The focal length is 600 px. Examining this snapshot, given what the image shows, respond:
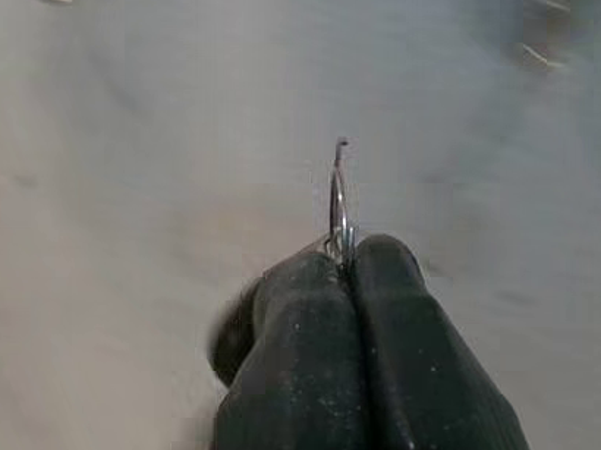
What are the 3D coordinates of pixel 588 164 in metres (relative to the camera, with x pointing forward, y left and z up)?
(0.141, -0.069, 0.015)

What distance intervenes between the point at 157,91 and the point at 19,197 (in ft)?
0.615

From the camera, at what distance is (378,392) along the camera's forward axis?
6.2 cm

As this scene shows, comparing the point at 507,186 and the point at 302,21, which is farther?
the point at 302,21

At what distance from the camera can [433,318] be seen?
69 mm

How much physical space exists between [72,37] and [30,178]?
11.8cm

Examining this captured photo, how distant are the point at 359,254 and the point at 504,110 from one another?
7.7cm

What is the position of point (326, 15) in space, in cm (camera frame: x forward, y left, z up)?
(18.1, -0.8, 6.3)

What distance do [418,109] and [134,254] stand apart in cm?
18.2

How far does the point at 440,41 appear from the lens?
0.158 meters

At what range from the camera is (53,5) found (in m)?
0.282

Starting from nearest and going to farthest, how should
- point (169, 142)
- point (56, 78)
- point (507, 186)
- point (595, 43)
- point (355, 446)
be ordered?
point (355, 446) → point (595, 43) → point (507, 186) → point (169, 142) → point (56, 78)

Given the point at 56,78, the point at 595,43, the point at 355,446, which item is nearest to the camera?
the point at 355,446

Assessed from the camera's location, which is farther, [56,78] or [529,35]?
[56,78]

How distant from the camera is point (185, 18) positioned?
22.5 centimetres

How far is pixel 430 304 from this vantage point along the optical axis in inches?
2.85

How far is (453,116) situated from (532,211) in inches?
1.30

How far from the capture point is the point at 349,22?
0.176 metres

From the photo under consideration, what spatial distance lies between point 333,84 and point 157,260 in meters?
0.140

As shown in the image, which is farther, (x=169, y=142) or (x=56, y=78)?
(x=56, y=78)

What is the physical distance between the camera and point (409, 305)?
0.233ft

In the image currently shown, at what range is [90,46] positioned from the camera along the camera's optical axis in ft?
0.891

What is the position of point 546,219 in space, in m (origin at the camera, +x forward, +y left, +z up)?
(0.152, -0.063, 0.002)
